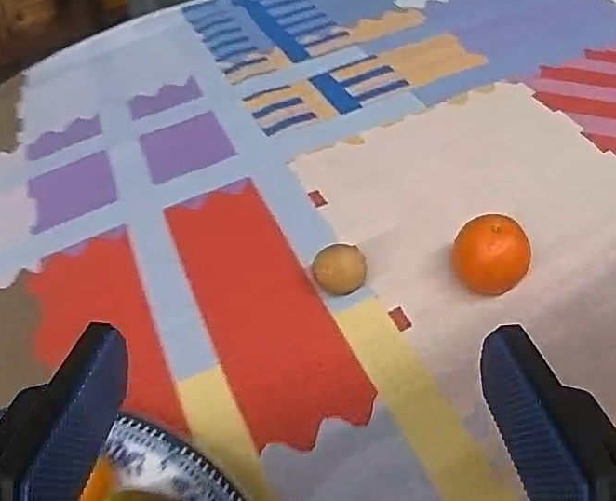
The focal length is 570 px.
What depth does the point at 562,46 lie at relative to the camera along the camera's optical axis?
0.427 meters

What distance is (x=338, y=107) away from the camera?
404mm

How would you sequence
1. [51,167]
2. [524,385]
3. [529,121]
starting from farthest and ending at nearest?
[51,167] → [529,121] → [524,385]

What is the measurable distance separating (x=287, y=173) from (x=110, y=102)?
0.191 meters

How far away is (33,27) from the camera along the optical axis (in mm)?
1070

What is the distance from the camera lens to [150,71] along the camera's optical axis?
474 millimetres

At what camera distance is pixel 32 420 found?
0.274 ft

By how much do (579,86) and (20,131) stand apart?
1.505 ft

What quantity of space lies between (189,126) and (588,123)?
11.38 inches

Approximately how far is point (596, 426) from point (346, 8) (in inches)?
19.64

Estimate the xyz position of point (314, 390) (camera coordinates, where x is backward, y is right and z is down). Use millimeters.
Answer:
(-260, 3, 65)

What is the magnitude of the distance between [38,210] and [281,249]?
0.181 meters

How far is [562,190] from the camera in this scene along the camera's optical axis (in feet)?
1.055

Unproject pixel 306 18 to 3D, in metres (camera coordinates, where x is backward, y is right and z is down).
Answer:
(-0.506, -0.001, -0.217)

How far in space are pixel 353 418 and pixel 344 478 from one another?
0.029 meters

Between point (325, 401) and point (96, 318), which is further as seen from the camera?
point (96, 318)

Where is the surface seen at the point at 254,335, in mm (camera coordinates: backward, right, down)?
(-284, -27, 43)

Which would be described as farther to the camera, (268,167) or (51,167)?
(51,167)

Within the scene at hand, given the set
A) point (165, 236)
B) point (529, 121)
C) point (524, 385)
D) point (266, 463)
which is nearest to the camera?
point (524, 385)

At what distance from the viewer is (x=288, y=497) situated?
227mm

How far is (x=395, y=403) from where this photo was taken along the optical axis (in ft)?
0.821

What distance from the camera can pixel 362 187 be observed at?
34.6 centimetres

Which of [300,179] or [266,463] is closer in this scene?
[266,463]
